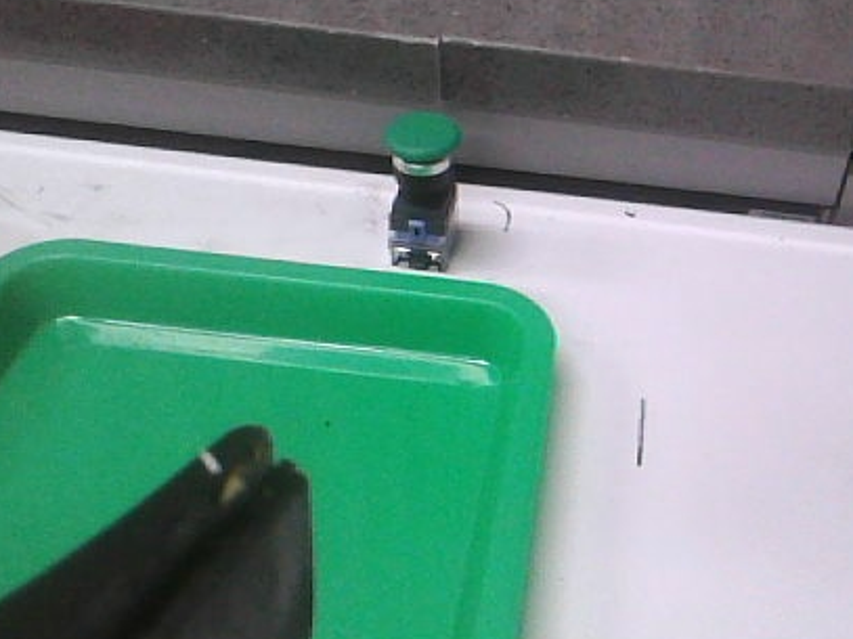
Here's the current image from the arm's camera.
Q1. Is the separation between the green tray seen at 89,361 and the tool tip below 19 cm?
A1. no

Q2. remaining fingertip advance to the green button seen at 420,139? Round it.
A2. 15 in

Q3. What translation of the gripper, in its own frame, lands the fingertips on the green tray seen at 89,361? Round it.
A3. 9 in to the left; 6 in down; 12 in forward

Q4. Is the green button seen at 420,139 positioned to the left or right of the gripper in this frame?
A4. left

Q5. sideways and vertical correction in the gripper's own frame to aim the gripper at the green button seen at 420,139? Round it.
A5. 3 in to the left; 3 in down

